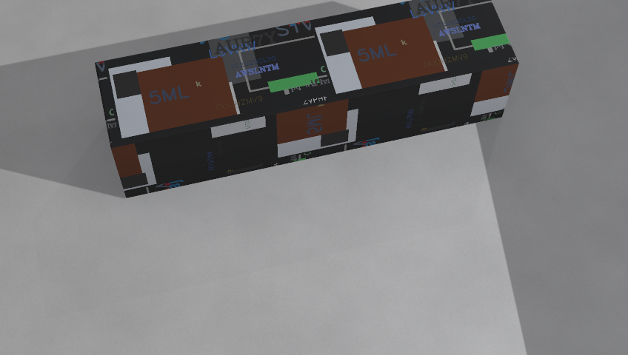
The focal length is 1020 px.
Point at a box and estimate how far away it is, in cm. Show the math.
Pixel: (303, 91)
Edges: (107, 130), (513, 49)
Size in pixels = √((513 − 107)² + (130 − 49)²) = 414 px
Real size ≈ 17.4 cm
Depth = focal length × real size ÷ size in pixels = 1020 × 17.4 ÷ 414 = 42.9 cm
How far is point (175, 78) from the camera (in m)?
0.425
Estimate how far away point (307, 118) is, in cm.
42.7
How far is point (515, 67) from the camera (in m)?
0.434
